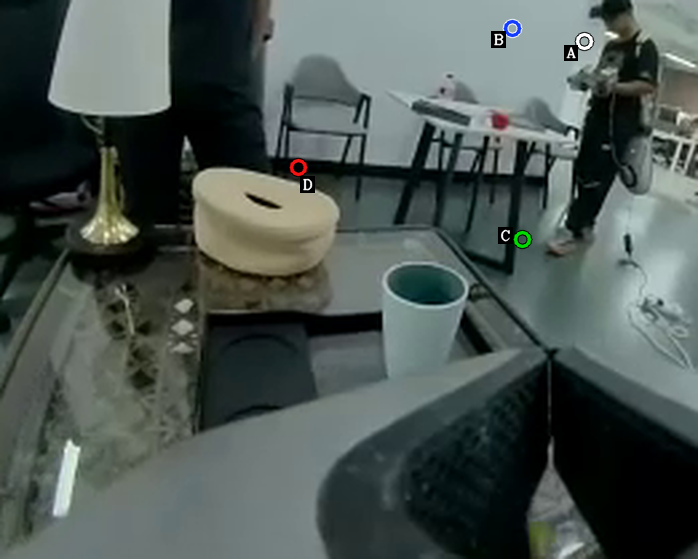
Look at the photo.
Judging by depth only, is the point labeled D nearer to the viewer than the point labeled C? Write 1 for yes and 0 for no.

0

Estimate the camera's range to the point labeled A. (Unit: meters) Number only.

2.63

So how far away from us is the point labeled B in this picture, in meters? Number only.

2.48

